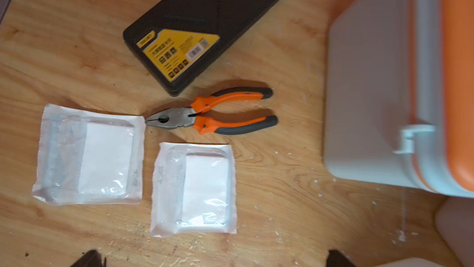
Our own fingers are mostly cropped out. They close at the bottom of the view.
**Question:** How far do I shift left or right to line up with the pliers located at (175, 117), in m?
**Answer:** 0.047 metres to the left

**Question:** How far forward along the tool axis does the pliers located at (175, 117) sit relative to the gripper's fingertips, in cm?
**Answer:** 18.0 centimetres

